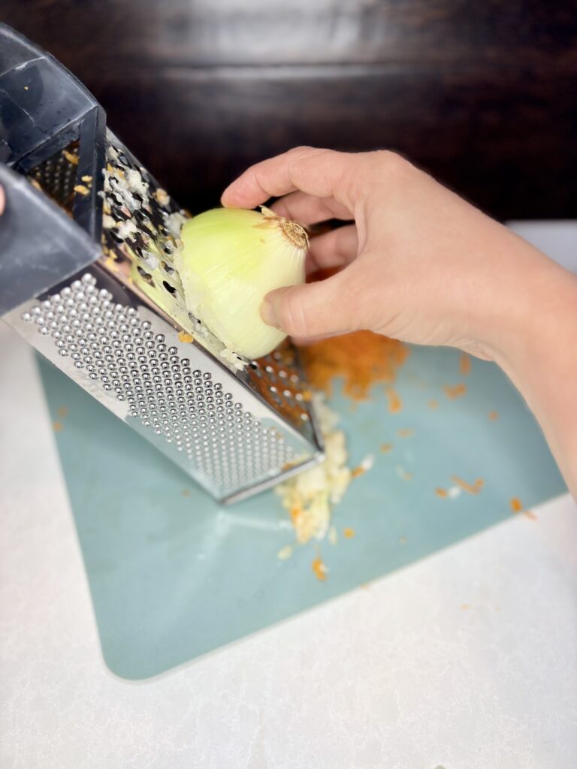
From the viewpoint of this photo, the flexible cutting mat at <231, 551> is 639 millimeters away.
